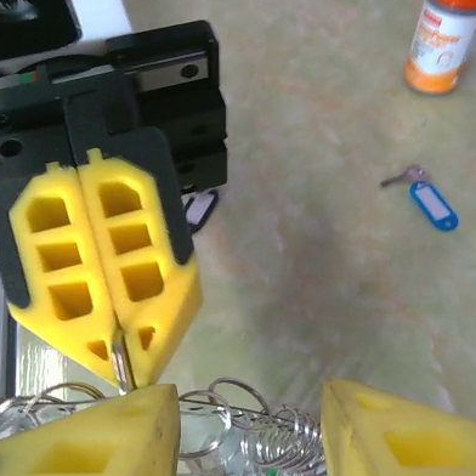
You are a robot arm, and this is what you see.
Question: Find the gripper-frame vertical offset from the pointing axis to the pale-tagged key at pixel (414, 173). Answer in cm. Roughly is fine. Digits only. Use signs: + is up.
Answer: -6

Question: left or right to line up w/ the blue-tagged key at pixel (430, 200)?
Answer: right

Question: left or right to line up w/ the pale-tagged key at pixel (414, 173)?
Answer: right

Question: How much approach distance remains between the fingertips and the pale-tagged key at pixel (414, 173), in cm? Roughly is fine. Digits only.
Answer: 30

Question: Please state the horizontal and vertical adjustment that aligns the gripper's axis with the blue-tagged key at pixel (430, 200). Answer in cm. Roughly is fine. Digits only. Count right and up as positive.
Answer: 15, -7

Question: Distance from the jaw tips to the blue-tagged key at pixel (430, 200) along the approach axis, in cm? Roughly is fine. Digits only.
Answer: 28

